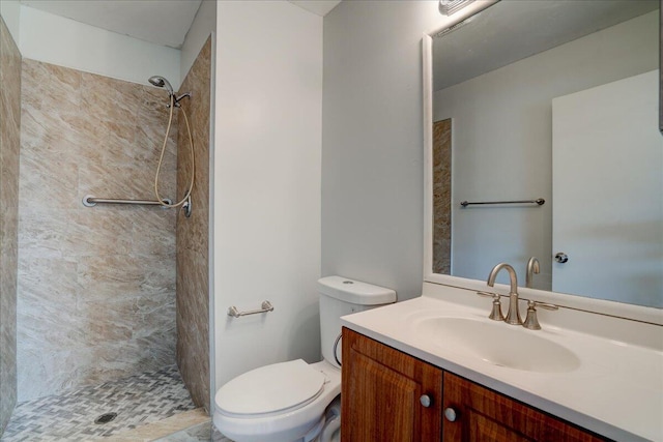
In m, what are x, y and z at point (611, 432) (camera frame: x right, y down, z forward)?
(0.46, 0.35, 0.51)

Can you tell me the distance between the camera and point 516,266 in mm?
1094

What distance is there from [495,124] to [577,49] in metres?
0.31

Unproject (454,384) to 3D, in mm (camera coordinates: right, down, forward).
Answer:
(289, 385, 725)

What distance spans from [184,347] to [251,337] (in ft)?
2.51

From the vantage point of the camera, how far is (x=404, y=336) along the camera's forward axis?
883 mm

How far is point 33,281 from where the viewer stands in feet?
6.36

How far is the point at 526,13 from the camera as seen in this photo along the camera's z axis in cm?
110

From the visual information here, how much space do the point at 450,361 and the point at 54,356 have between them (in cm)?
250

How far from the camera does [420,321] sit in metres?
1.04

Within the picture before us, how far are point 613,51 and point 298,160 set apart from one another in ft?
4.69

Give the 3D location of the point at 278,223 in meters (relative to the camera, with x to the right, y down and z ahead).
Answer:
(-0.31, 0.01, 1.81)

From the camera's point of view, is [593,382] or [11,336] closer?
[593,382]

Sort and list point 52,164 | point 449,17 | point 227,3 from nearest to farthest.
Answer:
point 449,17, point 227,3, point 52,164

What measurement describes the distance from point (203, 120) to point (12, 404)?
199 centimetres

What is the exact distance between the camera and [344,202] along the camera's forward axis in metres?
1.80

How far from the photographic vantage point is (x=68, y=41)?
204 centimetres

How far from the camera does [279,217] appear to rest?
181cm

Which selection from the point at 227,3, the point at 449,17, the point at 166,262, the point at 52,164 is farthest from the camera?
the point at 166,262

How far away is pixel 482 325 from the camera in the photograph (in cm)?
102

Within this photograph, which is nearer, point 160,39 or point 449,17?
point 449,17

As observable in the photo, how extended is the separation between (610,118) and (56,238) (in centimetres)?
287
